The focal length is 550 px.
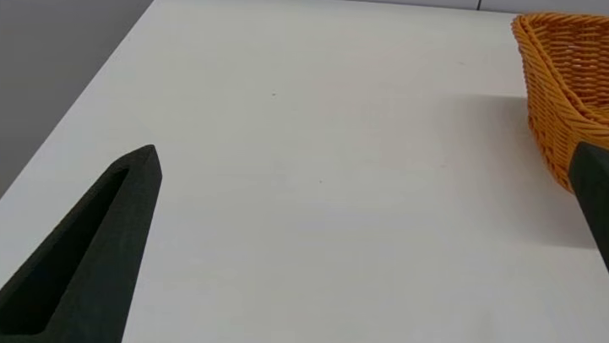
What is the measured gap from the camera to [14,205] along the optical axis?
15.37 inches

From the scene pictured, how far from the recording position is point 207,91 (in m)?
0.526

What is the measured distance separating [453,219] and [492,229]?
0.029 metres

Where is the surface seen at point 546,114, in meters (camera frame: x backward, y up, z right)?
(-0.417, 0.045, 0.190)

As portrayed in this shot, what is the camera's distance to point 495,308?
13.42 inches

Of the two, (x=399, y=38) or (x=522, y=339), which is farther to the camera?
(x=399, y=38)

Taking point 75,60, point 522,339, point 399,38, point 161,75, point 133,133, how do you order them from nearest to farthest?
point 522,339, point 133,133, point 161,75, point 399,38, point 75,60

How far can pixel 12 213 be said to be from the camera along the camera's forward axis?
1.266 ft

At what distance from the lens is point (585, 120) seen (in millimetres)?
366

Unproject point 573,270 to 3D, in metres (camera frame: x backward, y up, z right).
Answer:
(-0.368, -0.069, 0.188)

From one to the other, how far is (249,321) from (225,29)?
0.401 m

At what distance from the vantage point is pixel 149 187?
0.114m

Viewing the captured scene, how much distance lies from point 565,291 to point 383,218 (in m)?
0.134

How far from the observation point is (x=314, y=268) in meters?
0.362

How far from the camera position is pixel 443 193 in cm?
42.7

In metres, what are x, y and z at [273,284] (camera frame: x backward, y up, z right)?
(-0.351, -0.073, -0.020)

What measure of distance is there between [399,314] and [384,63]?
1.075ft

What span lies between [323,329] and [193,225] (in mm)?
124

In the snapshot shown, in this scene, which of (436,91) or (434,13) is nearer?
(436,91)

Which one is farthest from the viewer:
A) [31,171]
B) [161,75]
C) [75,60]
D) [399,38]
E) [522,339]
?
[75,60]

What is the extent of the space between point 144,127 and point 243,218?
142 millimetres

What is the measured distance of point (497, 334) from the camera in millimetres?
326

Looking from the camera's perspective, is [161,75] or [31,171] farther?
[161,75]
